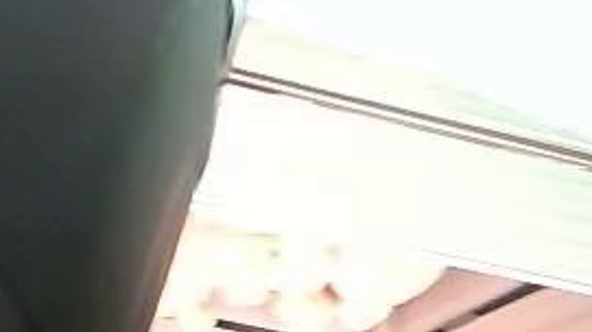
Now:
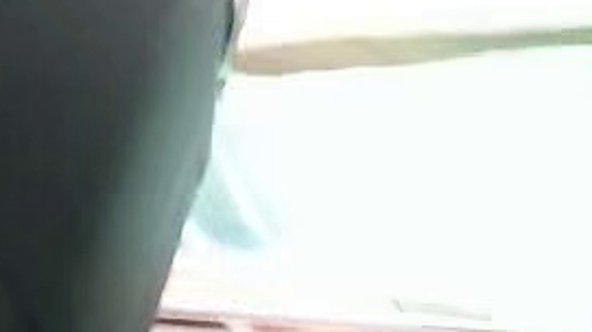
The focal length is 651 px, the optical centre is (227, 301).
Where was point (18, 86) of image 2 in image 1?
on the gripper
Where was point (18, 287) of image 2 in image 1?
on the gripper
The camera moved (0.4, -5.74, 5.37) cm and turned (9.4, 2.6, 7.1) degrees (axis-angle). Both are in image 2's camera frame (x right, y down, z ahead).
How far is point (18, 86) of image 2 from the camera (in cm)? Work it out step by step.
Match in image 1: it moves with the camera, so can't triangulate
Depth ≈ 6.0 cm
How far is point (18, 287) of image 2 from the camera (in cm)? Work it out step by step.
Match in image 1: it moves with the camera, so can't triangulate
Depth ≈ 5.5 cm
